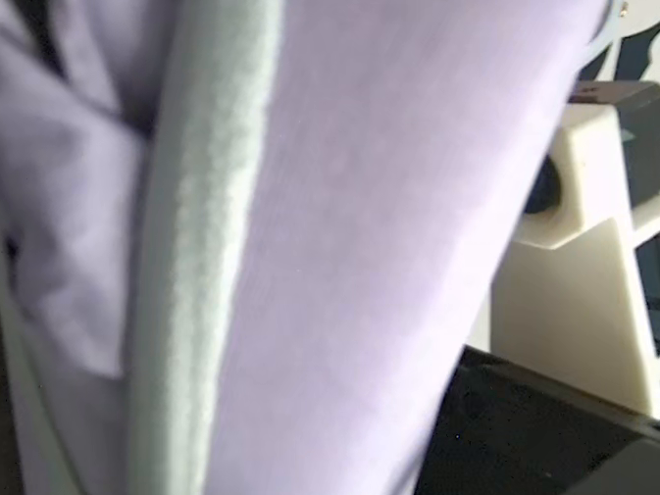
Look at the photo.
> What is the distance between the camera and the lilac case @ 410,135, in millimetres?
Approx. 57 millimetres.
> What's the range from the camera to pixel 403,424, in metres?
Approx. 0.082 metres.
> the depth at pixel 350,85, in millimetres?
Approx. 53 millimetres.
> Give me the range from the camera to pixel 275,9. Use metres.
Approx. 0.049 metres.
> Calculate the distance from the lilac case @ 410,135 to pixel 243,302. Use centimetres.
Approx. 2.0 centimetres.
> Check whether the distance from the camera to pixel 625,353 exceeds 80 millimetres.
Yes.
